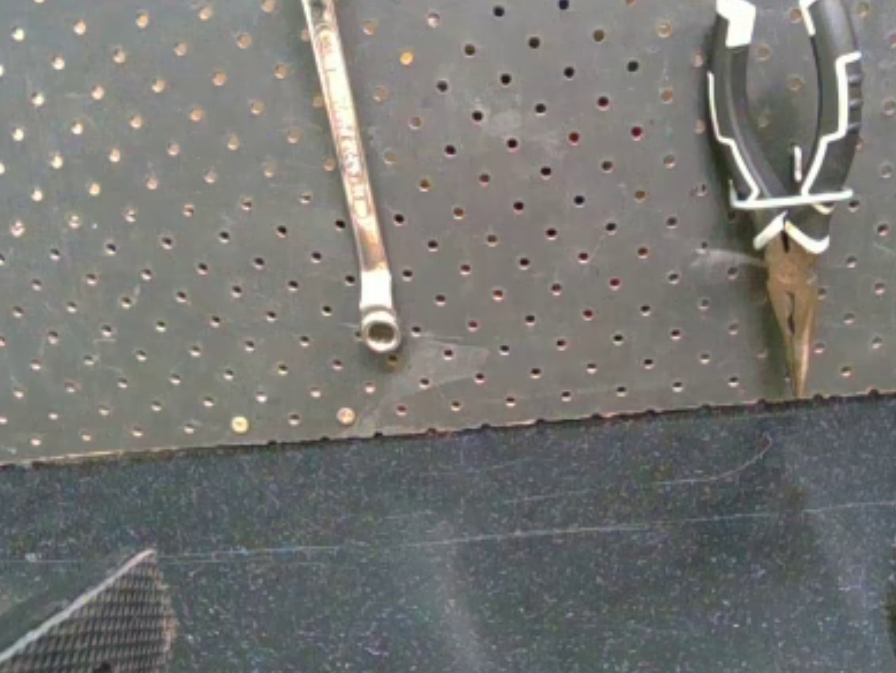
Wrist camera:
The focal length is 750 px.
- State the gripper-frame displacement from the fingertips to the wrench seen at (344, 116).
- Left: 8.0cm, up: 1.2cm, forward: 22.5cm.
